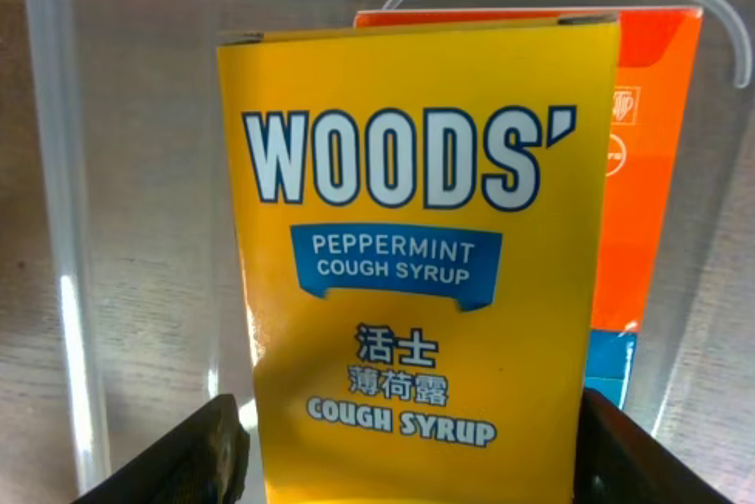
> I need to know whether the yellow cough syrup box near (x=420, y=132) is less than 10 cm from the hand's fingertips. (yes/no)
yes
